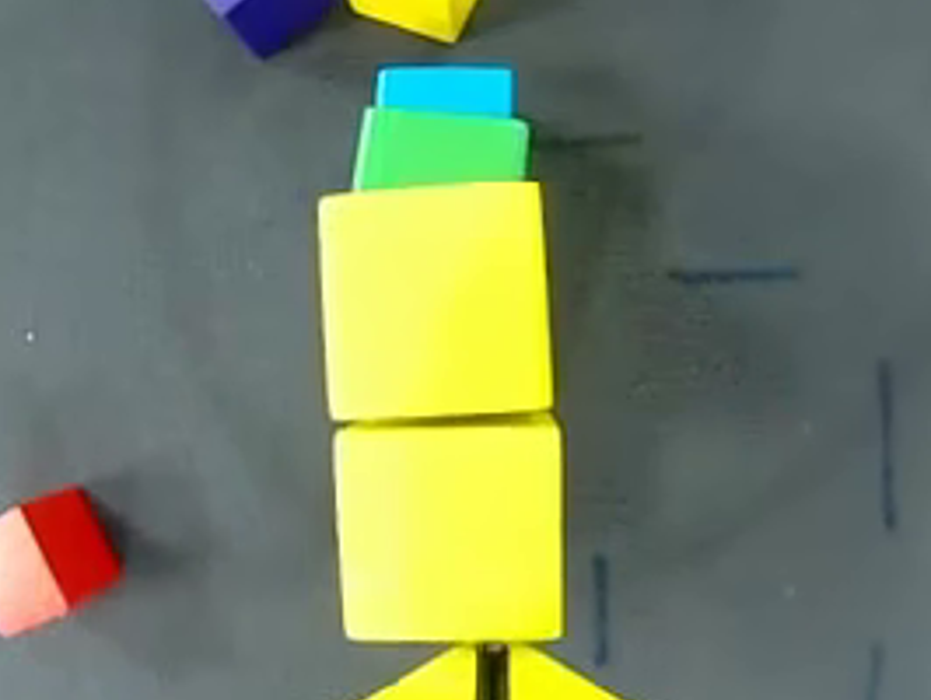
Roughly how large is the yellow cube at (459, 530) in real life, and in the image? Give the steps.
Real size ≈ 3.0 cm
Edges: (337, 530), (561, 530)
Apparent size = 561 − 337 = 224 px
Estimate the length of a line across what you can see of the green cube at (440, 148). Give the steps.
Real size ≈ 2.9 cm
Edges: (358, 148), (526, 148)
Apparent size = 526 − 358 = 168 px
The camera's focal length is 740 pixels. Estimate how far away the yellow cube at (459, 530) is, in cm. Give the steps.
Depth = focal length × real size / apparent size = 740 × 3.0 / 224 = 9.9 cm
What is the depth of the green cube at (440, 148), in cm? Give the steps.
Depth = focal length × real size / apparent size = 740 × 2.9 / 168 = 12.8 cm
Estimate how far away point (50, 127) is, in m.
0.178
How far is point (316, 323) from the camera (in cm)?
18.2
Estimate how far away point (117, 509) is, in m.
0.184
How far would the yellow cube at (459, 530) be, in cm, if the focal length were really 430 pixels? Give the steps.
Depth = focal length × real size / apparent size = 430 × 3.0 / 224 = 5.8 cm
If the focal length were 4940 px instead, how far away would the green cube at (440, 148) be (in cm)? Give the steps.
Depth = focal length × real size / apparent size = 4940 × 2.9 / 168 = 85.3 cm
